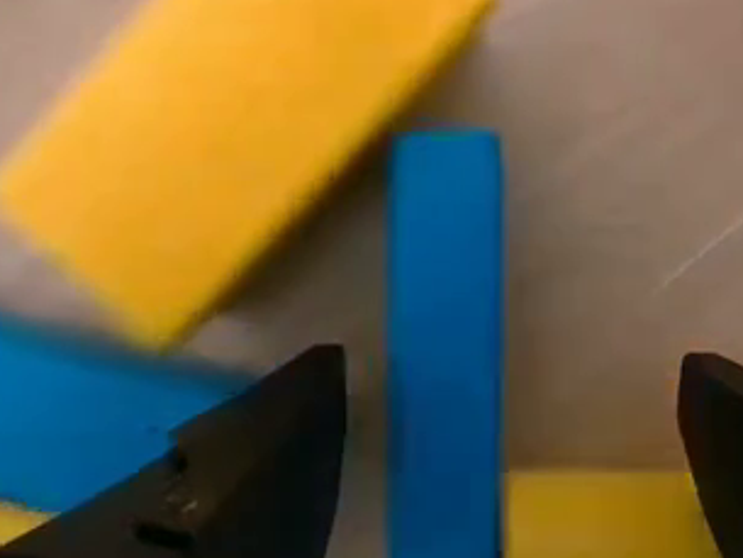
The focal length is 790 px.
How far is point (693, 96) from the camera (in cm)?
12.0
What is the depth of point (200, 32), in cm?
9.1
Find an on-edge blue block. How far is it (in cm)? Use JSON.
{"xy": [449, 371], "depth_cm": 9.9}
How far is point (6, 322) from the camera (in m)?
0.12
